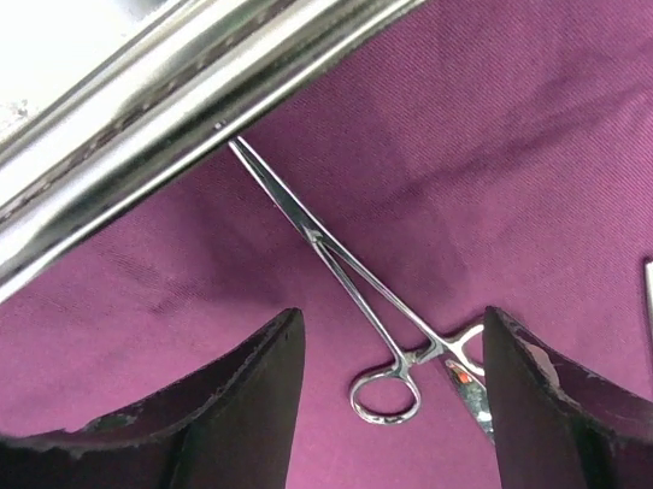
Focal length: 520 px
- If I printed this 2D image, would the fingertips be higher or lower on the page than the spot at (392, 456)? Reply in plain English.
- In the 2D image, the fingertips appear higher than the spot at (392, 456).
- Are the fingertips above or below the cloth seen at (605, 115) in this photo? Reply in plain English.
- In the photo, the fingertips are below the cloth seen at (605, 115).
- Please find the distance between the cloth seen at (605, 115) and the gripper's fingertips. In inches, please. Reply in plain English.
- Around 3.1 in, I'd say.
